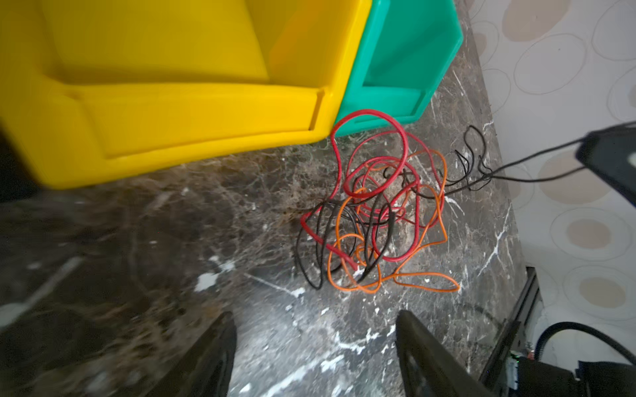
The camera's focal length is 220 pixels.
Which horizontal direction does the green plastic bin seen at (411, 40) take toward the yellow plastic bin seen at (140, 86) in this image, right or left? left
Will the fingertips go beyond the green plastic bin seen at (411, 40) if the gripper is pushed forward 40 centimetres? yes
With the yellow plastic bin seen at (140, 86) as the destination, does the green plastic bin seen at (411, 40) travel closer to the camera or farther from the camera? closer
